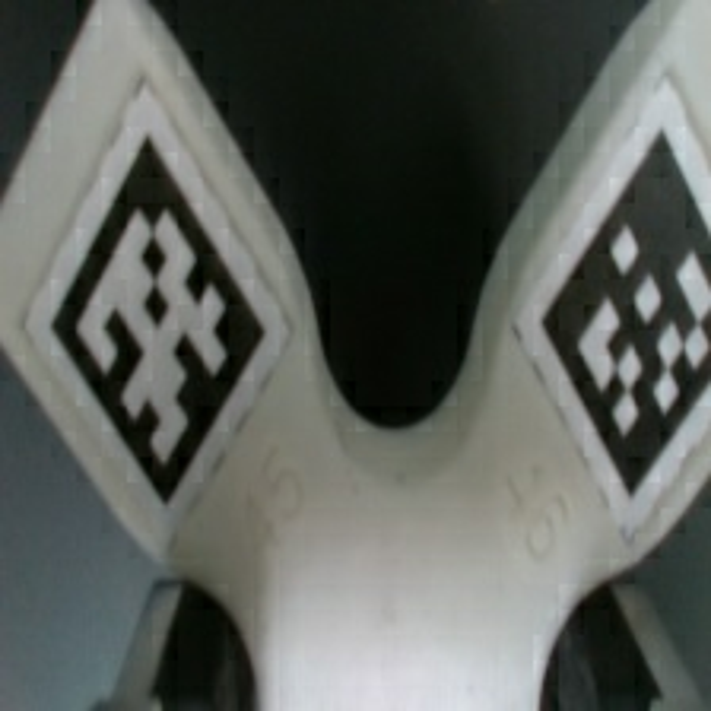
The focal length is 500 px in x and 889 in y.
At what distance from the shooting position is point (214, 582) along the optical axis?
7.0 centimetres

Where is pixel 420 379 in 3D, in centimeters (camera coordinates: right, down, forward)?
(1.3, 0.3, 10.5)

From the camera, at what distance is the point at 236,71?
97mm

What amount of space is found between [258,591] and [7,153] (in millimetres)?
76

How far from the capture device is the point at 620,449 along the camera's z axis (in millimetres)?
69

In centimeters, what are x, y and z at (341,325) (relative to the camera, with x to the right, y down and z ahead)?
(-0.4, -0.3, 10.4)

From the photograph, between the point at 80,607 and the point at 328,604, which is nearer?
the point at 328,604

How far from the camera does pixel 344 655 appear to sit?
7.2 centimetres

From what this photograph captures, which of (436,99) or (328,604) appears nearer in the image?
(328,604)

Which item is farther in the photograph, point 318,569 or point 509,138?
point 509,138

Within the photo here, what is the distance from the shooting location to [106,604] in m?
0.113

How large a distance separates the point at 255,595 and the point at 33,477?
6.9 cm

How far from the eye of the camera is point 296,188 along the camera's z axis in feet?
0.329

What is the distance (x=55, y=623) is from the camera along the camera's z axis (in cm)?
11.4

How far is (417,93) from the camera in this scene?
9.8cm

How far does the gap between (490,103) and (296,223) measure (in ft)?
0.133

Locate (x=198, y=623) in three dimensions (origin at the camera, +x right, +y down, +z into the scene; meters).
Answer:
(-0.023, 0.022, 0.072)

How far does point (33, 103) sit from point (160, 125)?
5.7 centimetres

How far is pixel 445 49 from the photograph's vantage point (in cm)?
9.7

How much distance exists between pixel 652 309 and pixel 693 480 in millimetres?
16

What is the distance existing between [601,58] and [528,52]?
1.4cm
